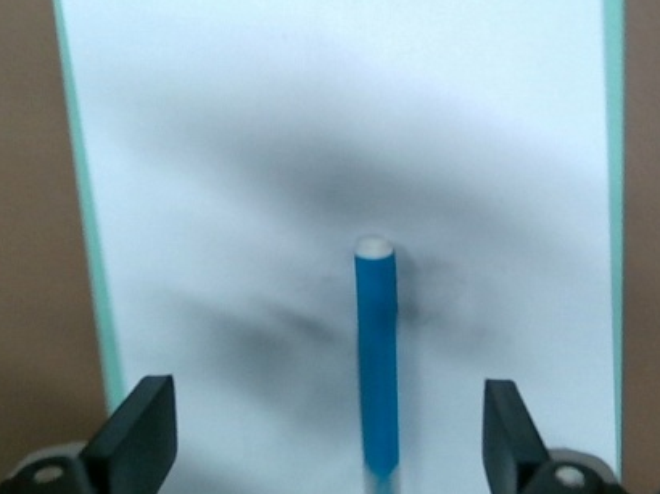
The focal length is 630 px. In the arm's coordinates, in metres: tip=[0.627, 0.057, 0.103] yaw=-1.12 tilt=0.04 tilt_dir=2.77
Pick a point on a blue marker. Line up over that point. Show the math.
Blue marker: pixel (374, 253)
Going straight down, the gripper lands at: (352, 292)
Gap right in the picture ≈ 0.009 m
Gap up in the picture ≈ 0.016 m
Picture right, in the arm's axes = (cos(yaw), sin(yaw)) = (cos(-1.12), sin(-1.12)) = (0.436, -0.900)
Picture up, in the arm's axes = (-sin(yaw), cos(yaw)) = (0.900, 0.436)
Move = gap right * picture right + gap up * picture up = 0.009 * (0.436, -0.900) + 0.016 * (0.900, 0.436) = (0.018, -0.001) m
Target = tip + move = (0.627, 0.057) + (0.018, -0.001) = (0.645, 0.056) m
Length of the move = sqrt(0.018^2 + (-0.001)^2) = 0.018 m
Already lined up (within 0.02 m)? 0.018 < 0.02, so yes
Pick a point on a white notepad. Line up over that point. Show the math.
White notepad: pixel (327, 45)
Going straight down, the gripper lands at: (352, 292)
Gap right in the picture ≈ -0.009 m
Gap up in the picture ≈ 0.099 m
Picture right, in the arm's axes = (cos(yaw), sin(yaw)) = (cos(-1.12), sin(-1.12)) = (0.436, -0.900)
Picture up, in the arm's axes = (-sin(yaw), cos(yaw)) = (0.900, 0.436)
Move = gap right * picture right + gap up * picture up = -0.009 * (0.436, -0.900) + 0.099 * (0.900, 0.436) = (0.085, 0.051) m
Target = tip + move = (0.627, 0.057) + (0.085, 0.051) = (0.712, 0.108) m
Length of the move = sqrt(0.085^2 + 0.051^2) = 0.099 m
Already lined up (within 0.02 m)? 0.099 >= 0.02, so no
